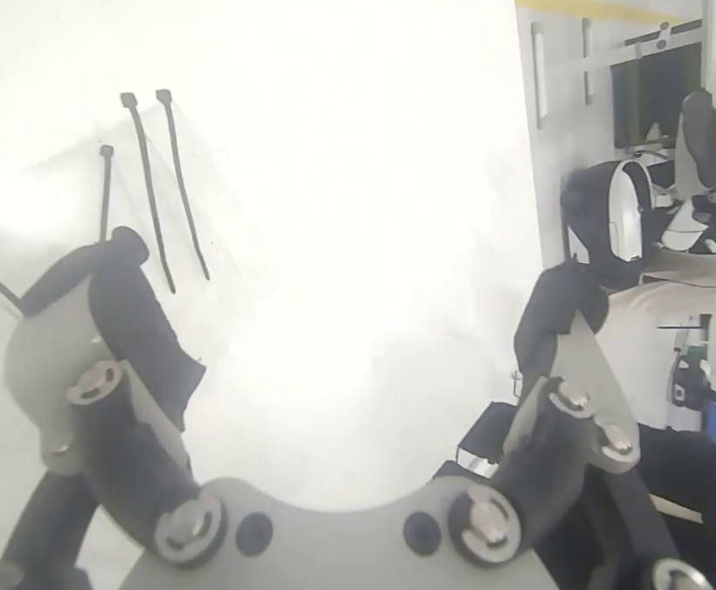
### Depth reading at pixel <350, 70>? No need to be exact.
0.27 metres.

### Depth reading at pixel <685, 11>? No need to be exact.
3.36 metres.

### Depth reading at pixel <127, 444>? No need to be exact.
0.07 metres.

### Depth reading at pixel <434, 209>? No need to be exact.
0.35 metres.

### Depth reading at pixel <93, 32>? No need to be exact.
0.16 metres.

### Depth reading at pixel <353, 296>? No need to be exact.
0.29 metres.

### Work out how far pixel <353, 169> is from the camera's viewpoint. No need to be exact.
Estimated at 0.28 metres.

